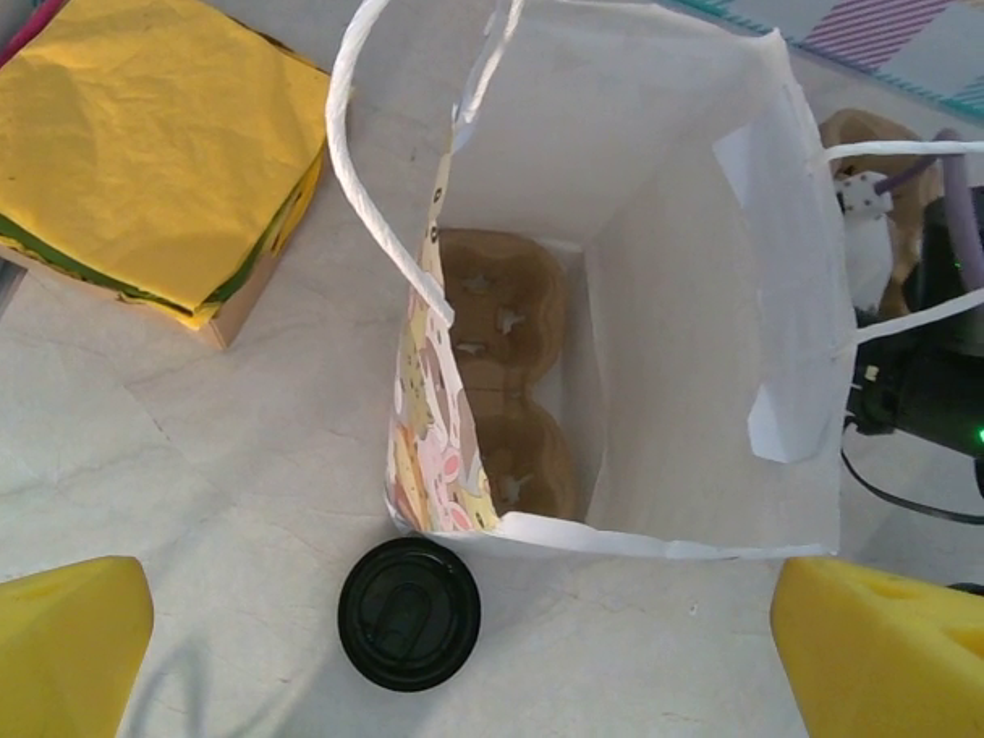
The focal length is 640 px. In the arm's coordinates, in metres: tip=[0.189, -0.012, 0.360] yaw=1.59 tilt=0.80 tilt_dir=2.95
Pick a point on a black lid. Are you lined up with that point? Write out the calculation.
Black lid: pixel (410, 599)
Where the gripper would land if lowered straight down: (351, 570)
Gap right in the image ≈ 0.038 m
Gap up in the image ≈ -0.018 m
Image right, in the arm's axes = (cos(yaw), sin(yaw)) = (cos(1.59), sin(1.59)) = (-0.019, 1.000)
Image up, in the arm's axes = (-sin(yaw), cos(yaw)) = (-1.000, -0.019)
Move = gap right × image right + gap up × image up = 0.038 × (-0.019, 1.000) + (-0.018) × (-1.000, -0.019) = (0.017, 0.038) m
Target = tip + move = (0.189, -0.012) + (0.017, 0.038) = (0.206, 0.026) m
Distance to move = √(0.017² + 0.038²) = 0.042 m
Lined up (within 0.02 m)? 0.042 ≥ 0.02, so no
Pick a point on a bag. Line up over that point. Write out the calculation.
Bag: pixel (640, 139)
Where the gripper would land if lowered straight down: (351, 570)
Gap right in the image ≈ 0.129 m
Gap up in the image ≈ 0.211 m
Image right, in the arm's axes = (cos(yaw), sin(yaw)) = (cos(1.59), sin(1.59)) = (-0.019, 1.000)
Image up, in the arm's axes = (-sin(yaw), cos(yaw)) = (-1.000, -0.019)
Move = gap right × image right + gap up × image up = 0.129 × (-0.019, 1.000) + 0.211 × (-1.000, -0.019) = (-0.213, 0.125) m
Target = tip + move = (0.189, -0.012) + (-0.213, 0.125) = (-0.024, 0.113) m
Distance to move = √((-0.213)² + 0.125²) = 0.247 m
Lined up before the move (within 0.02 m)? 0.247 ≥ 0.02, so no
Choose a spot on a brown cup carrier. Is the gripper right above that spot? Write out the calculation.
Brown cup carrier: pixel (504, 280)
Where the gripper would land if lowered straight down: (351, 570)
Gap right in the image ≈ 0.102 m
Gap up in the image ≈ 0.201 m
Image right, in the arm's axes = (cos(yaw), sin(yaw)) = (cos(1.59), sin(1.59)) = (-0.019, 1.000)
Image up, in the arm's axes = (-sin(yaw), cos(yaw)) = (-1.000, -0.019)
Move = gap right × image right + gap up × image up = 0.102 × (-0.019, 1.000) + 0.201 × (-1.000, -0.019) = (-0.203, 0.098) m
Target = tip + move = (0.189, -0.012) + (-0.203, 0.098) = (-0.014, 0.086) m
Distance to move = √((-0.203)² + 0.098²) = 0.225 m
Lined up (within 0.02 m)? 0.225 ≥ 0.02, so no
